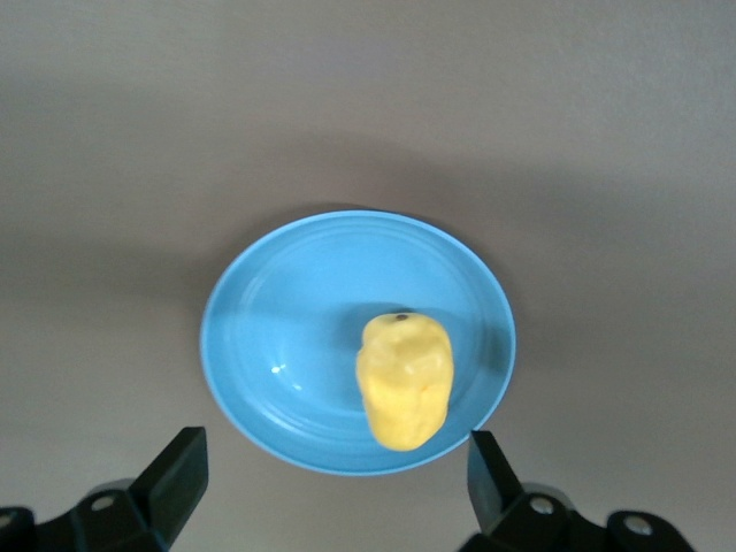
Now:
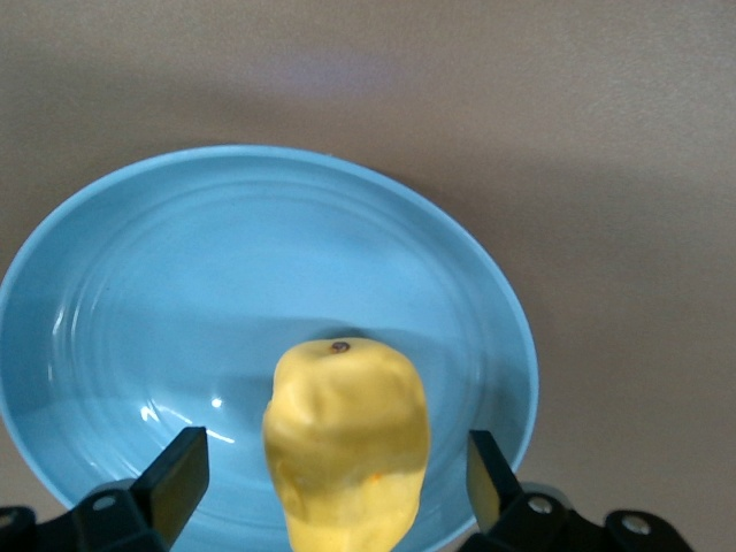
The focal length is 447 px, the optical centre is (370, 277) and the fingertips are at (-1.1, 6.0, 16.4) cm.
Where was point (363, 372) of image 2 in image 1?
[417, 330]
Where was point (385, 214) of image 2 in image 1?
[424, 241]
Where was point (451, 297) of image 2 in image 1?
[463, 288]
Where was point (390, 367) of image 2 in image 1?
[431, 328]
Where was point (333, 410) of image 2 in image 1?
[402, 350]
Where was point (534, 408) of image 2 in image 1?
[513, 351]
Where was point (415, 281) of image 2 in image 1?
[441, 278]
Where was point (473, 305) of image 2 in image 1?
[476, 292]
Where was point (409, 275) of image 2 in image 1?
[438, 275]
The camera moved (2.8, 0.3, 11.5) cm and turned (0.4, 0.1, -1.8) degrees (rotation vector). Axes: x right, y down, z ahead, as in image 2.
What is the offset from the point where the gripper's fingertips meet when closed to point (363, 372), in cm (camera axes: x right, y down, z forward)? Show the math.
Match in image 1: (417, 330)
Lens distortion: small
With the camera's turn undone = (417, 330) rotated by (-0.4, -0.1, 1.8) degrees = (415, 335)
Parallax in x = 415 − 363 = 52 px
Pixels from centre = 415 − 370 = 45 px
Depth = (focal length × move right − pixels from centre × move ahead) ÷ parallax = (447 × 2.8 − 45 × 11.5) ÷ 52 = (1251.6 − 517.5) ÷ 52 = 734.1 ÷ 52 = 14.1 cm
Right of the camera = (x − centre x) × depth ÷ focal length = (363 − 370) × 14.1 ÷ 447 = -0.2 cm
Down from the camera = (y − centre y) × depth ÷ focal length = (372 − 277) × 14.1 ÷ 447 = 3.0 cm
From the fingertips = (right, down, depth) − fingertips = (-0.2, 3.0, 14.1) − (-1.1, 6.0, 16.4) = (0.9, -3.0, -2.3) cm
Between the fingers? no
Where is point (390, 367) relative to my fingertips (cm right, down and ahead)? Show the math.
Match in image 1: (431, 328)
Lens distortion: small
With the camera's turn undone = (431, 328) rotated by (-0.4, -0.1, 1.8) degrees = (429, 333)
Parallax in x = 429 − 390 = 39 px
Pixels from centre = 429 − 370 = 59 px
Depth = (focal length × move right − pixels from centre × move ahead) ÷ parallax = (447 × 2.8 − 59 × 11.5) ÷ 39 = (1251.6 − 678.5) ÷ 39 = 573.1 ÷ 39 = 14.7 cm
Right of the camera = (x − centre x) × depth ÷ focal length = (390 − 370) × 14.7 ÷ 447 = 0.7 cm
Down from the camera = (y − centre y) × depth ÷ focal length = (367 − 277) × 14.7 ÷ 447 = 3.0 cm
From the fingertips = (right, down, depth) − fingertips = (0.7, 3.0, 14.7) − (-1.1, 6.0, 16.4) = (1.8, -3.0, -1.7) cm
Between the fingers? no
